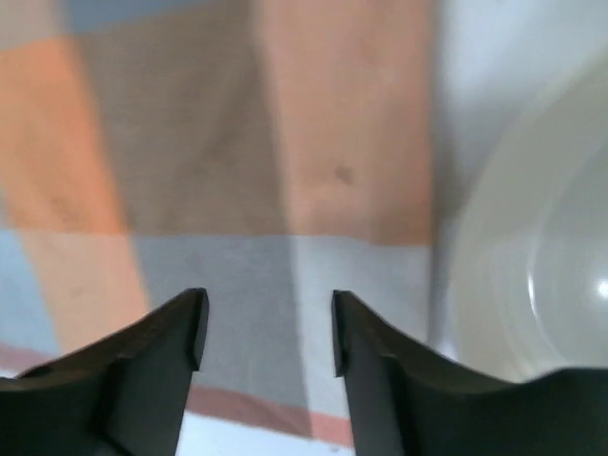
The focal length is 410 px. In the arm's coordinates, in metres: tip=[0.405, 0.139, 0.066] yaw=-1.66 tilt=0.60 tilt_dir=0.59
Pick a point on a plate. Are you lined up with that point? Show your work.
Plate: at (528, 283)
Spot straight below the gripper: (310, 253)
Error right in the image ≈ 0.087 m
Error up in the image ≈ 0.002 m
Image right, in the arm's axes = (cos(yaw), sin(yaw)) = (cos(-1.66), sin(-1.66)) = (-0.089, -0.996)
Image up, in the arm's axes = (-sin(yaw), cos(yaw)) = (0.996, -0.089)
Move = error right × image right + error up × image up = 0.087 × (-0.089, -0.996) + 0.002 × (0.996, -0.089) = (-0.006, -0.087) m
New position = tip + move = (0.405, 0.139) + (-0.006, -0.087) = (0.399, 0.052) m
Length of the move = √((-0.006)² + (-0.087)²) = 0.087 m
Lined up (within 0.02 m)? 0.087 ≥ 0.02, so no
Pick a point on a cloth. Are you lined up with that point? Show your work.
Cloth: at (144, 150)
Spot straight below the gripper: (310, 253)
Error right in the image ≈ -0.085 m
Error up in the image ≈ 0.041 m
Image right, in the arm's axes = (cos(yaw), sin(yaw)) = (cos(-1.66), sin(-1.66)) = (-0.089, -0.996)
Image up, in the arm's axes = (-sin(yaw), cos(yaw)) = (0.996, -0.089)
Move = error right × image right + error up × image up = -0.085 × (-0.089, -0.996) + 0.041 × (0.996, -0.089) = (0.048, 0.081) m
New position = tip + move = (0.405, 0.139) + (0.048, 0.081) = (0.453, 0.220) m
Length of the move = √(0.048² + 0.081²) = 0.094 m
Lined up (within 0.02 m)? 0.094 ≥ 0.02, so no
